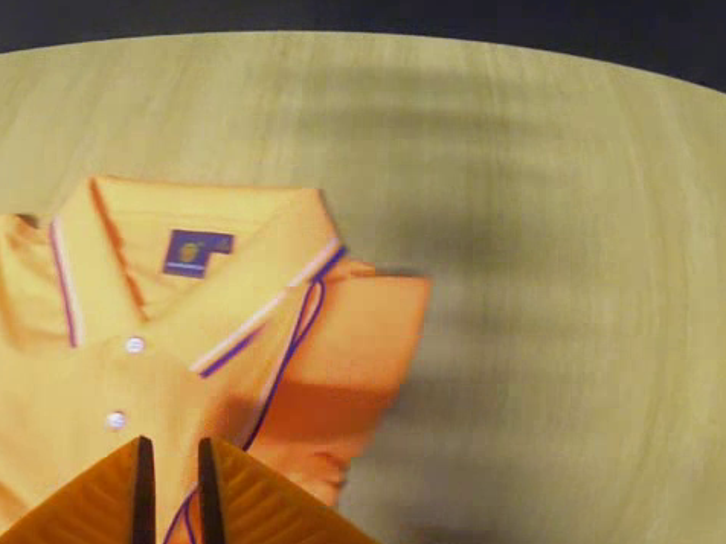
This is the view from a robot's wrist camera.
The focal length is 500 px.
How far does the point at 287,502 lie from the point of view of this shot (mm)?
=> Around 108 mm.
How far does the point at 142,313 lie from the point of view of this shot (mm)?
=> Around 247 mm.
How far does the point at 322,471 lie from the point of view of this shot (mm)?
=> Around 220 mm.
How far does the point at 412,51 lie from the point of view of this shot (mm)?
=> Around 320 mm.
How far does the point at 118,198 lie from the point of view of this shot (mm)?
=> Around 275 mm.
How far does the point at 167,294 lie from the point of view of this shot (mm)?
=> Around 256 mm.
Checking: how far is the point at 497,133 from my camera right now (mm)?
=> Around 295 mm.
